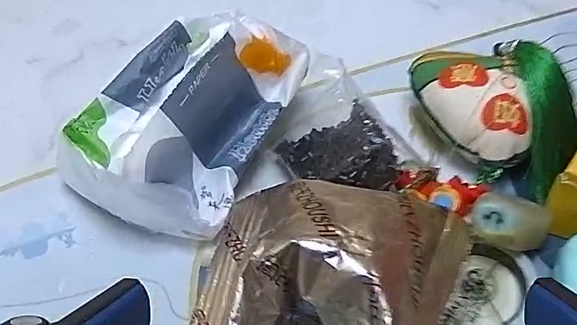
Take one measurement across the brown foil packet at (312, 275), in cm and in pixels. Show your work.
Real size ≈ 8.3 cm
Edges: (211, 262), (449, 294)
Size in pixels = √((449 - 211)² + (294 - 262)²) = 240 px
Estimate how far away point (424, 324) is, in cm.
18.4
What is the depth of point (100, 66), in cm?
32.6
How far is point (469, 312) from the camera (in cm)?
20.7
